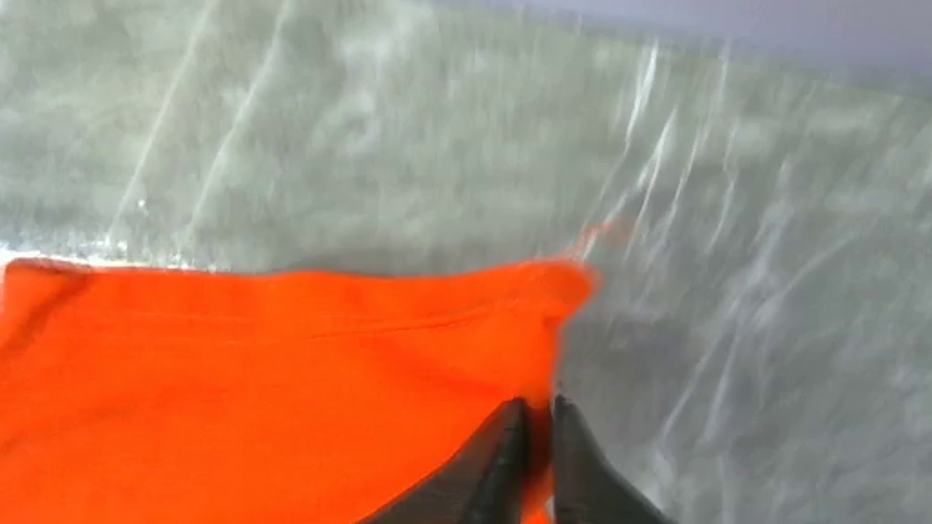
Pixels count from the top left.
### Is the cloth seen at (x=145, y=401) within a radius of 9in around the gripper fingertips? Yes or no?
Yes.

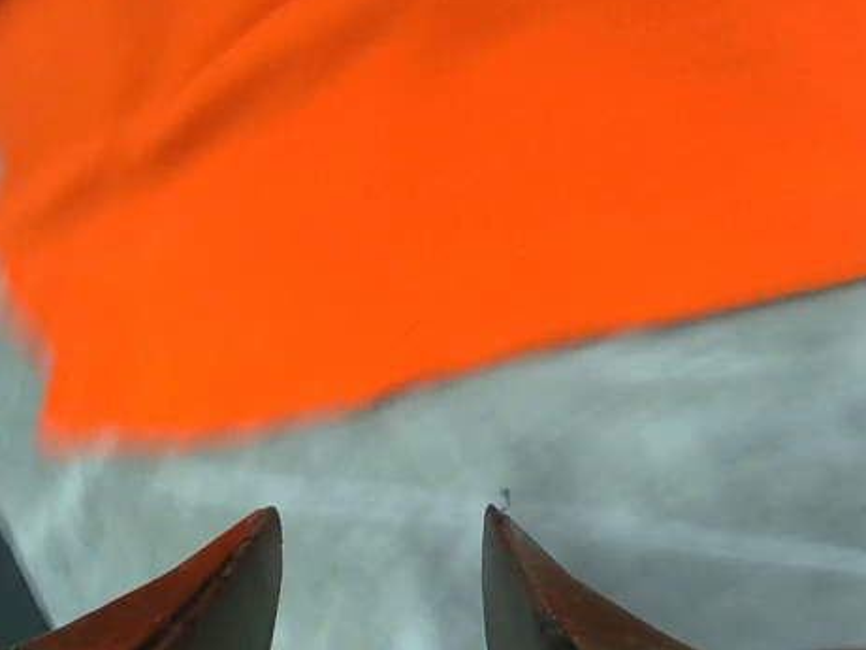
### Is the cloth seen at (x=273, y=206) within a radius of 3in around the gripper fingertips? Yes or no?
No.

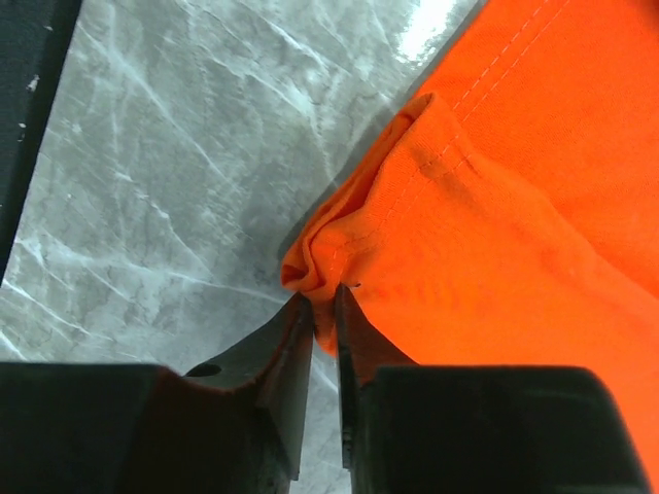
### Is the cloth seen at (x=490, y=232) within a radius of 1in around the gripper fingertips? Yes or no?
No.

